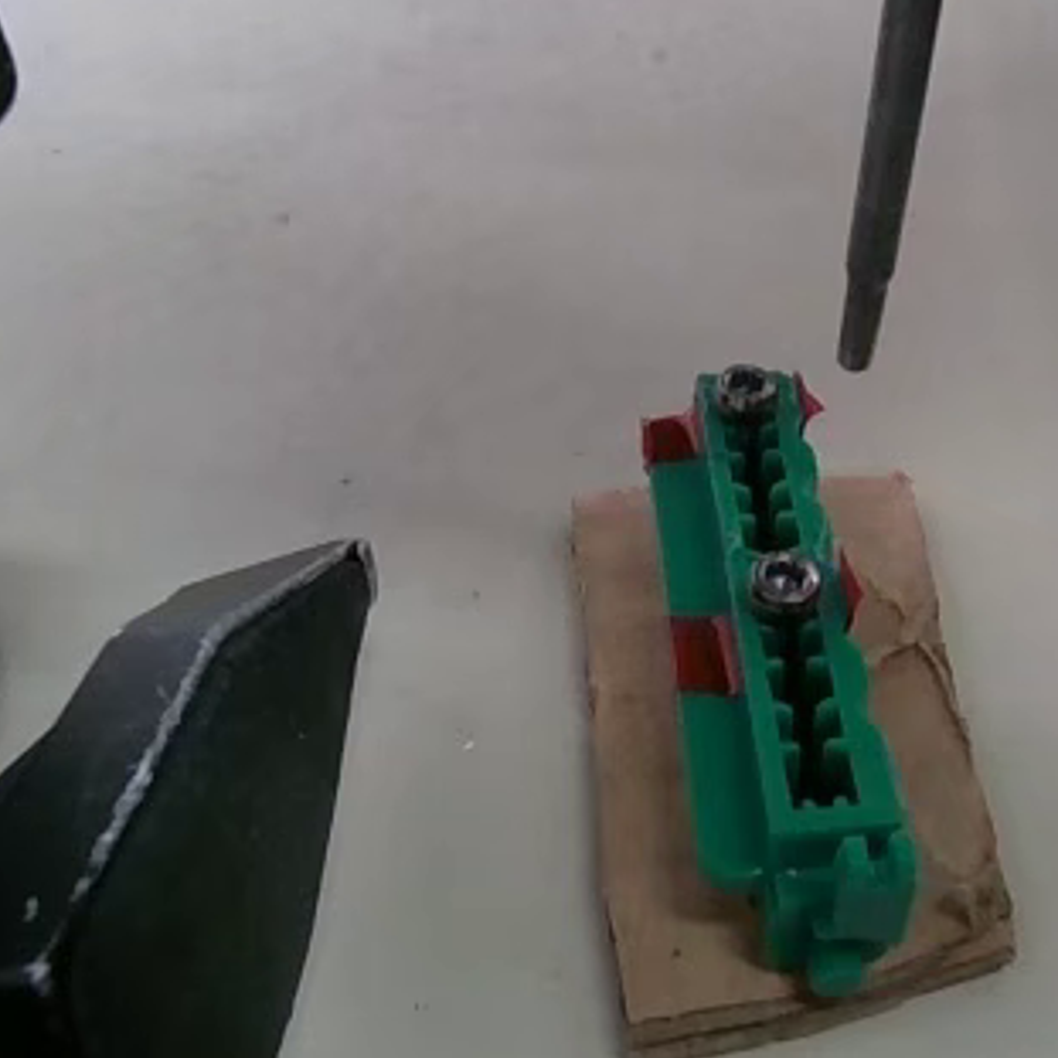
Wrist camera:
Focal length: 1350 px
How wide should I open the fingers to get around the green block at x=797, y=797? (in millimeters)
14 mm

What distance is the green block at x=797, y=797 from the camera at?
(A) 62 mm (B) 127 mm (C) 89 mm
C

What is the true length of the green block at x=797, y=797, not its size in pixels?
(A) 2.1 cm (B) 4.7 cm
B

